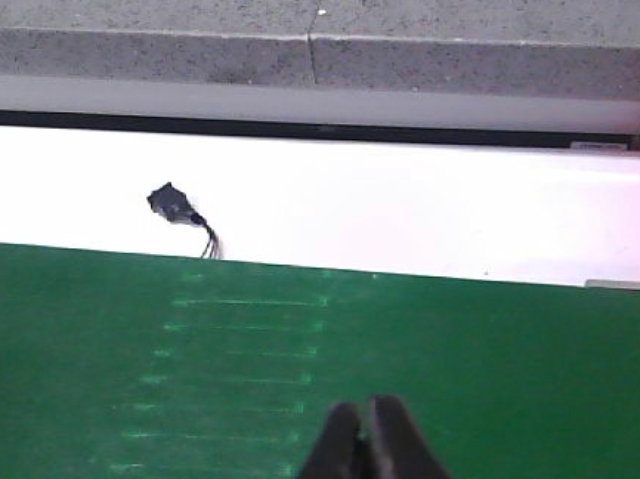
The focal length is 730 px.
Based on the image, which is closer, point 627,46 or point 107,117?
point 627,46

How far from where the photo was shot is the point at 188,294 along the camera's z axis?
376mm

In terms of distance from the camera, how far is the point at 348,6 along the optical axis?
0.489 meters

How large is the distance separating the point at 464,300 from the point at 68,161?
0.343 metres

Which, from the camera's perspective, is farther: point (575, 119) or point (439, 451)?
point (575, 119)

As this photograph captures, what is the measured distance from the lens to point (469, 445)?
30.7 cm

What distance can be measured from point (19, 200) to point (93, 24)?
0.452 feet

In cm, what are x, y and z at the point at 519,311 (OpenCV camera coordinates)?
(9.7, 3.5, 34.7)

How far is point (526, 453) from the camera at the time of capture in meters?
0.303

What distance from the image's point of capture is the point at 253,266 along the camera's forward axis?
38.2cm

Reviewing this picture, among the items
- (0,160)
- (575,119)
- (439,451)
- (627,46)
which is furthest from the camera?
(0,160)

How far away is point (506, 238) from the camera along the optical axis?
0.468 m

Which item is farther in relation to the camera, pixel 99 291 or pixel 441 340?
pixel 99 291

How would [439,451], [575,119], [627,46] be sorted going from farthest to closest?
[575,119], [627,46], [439,451]

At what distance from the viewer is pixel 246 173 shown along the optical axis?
53.4 cm

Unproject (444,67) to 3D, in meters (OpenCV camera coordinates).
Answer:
(0.080, -0.111, 0.468)

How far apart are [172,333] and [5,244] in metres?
0.119

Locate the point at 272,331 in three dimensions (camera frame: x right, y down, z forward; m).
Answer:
(-0.023, 0.045, 0.356)

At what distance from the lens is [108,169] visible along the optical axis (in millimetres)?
552

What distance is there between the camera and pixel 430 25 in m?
0.466

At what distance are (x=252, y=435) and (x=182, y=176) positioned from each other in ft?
0.862

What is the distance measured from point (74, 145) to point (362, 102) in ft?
0.741

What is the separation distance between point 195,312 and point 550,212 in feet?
0.816
